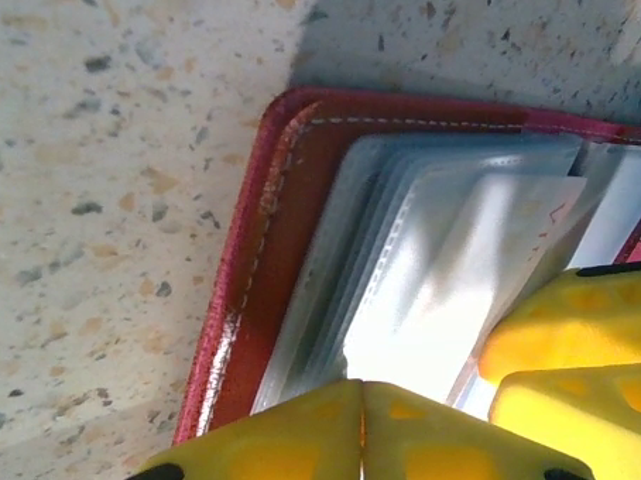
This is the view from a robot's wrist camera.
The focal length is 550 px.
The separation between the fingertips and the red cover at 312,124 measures 0.053 m.
